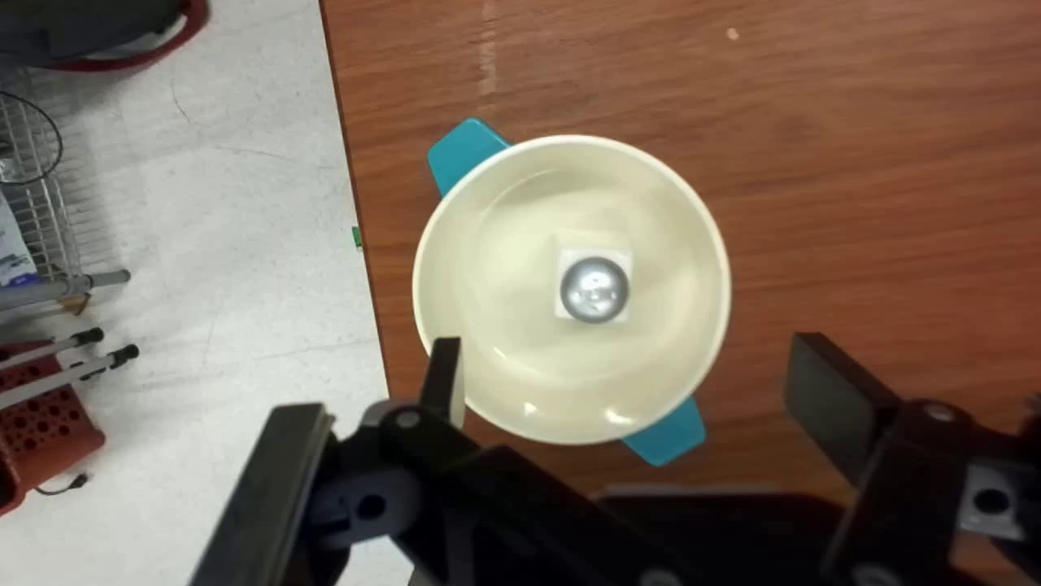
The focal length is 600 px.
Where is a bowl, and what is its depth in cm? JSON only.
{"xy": [521, 350], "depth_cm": 29.7}
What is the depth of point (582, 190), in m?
0.28
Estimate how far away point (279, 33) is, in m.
1.04
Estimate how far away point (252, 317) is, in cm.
112.7
